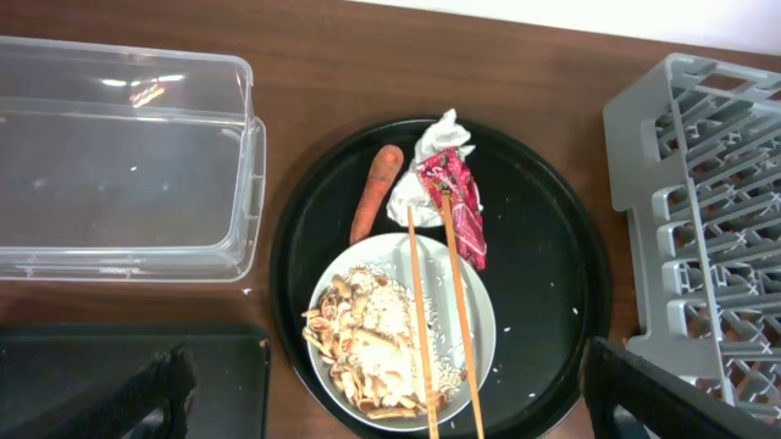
Looking down the gripper's axis, the fingertips are behind the chopsticks @ (420,304) by 25.5 cm.
Looking down the gripper's axis, the fingertips are behind the plate @ (474,320) by 25.1 cm.
The off-center distance of the plate @ (474,320) from the gripper centerline is 8.6 cm to the right.
